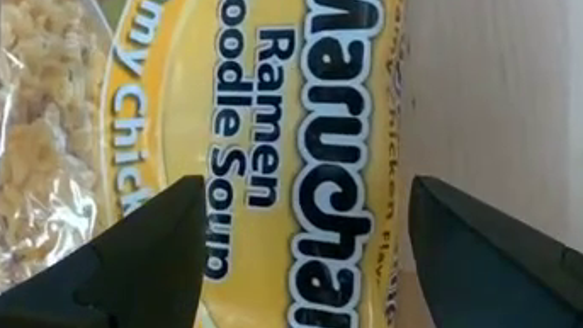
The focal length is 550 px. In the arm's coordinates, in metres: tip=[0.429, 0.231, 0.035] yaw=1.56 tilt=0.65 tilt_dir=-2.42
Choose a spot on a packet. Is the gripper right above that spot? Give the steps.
Packet: at (203, 0)
Where the gripper would land: (316, 199)
Offset right in the image ≈ -0.026 m
Offset up in the image ≈ 0.044 m
Image right, in the arm's axes = (cos(yaw), sin(yaw)) = (cos(1.56), sin(1.56)) = (0.011, 1.000)
Image up, in the arm's axes = (-sin(yaw), cos(yaw)) = (-1.000, 0.011)
Move = offset right × image right + offset up × image up = -0.026 × (0.011, 1.000) + 0.044 × (-1.000, 0.011) = (-0.044, -0.026) m
Target = tip + move = (0.429, 0.231) + (-0.044, -0.026) = (0.385, 0.205) m
Distance to move = √((-0.044)² + (-0.026)²) = 0.051 m
Lined up (within 0.02 m)? 0.051 ≥ 0.02, so no
